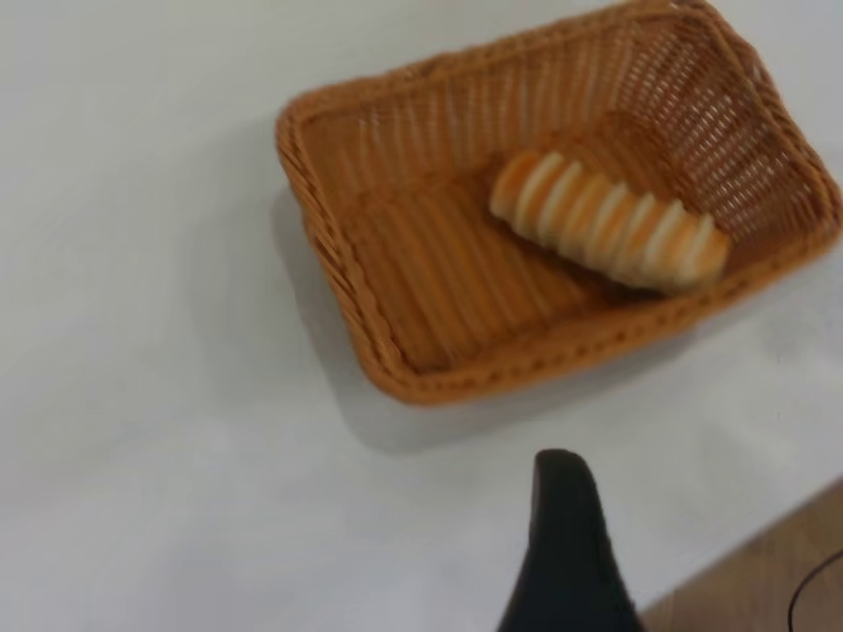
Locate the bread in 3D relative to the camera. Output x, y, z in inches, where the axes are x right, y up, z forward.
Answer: (4.8, 1.9, 18.4)
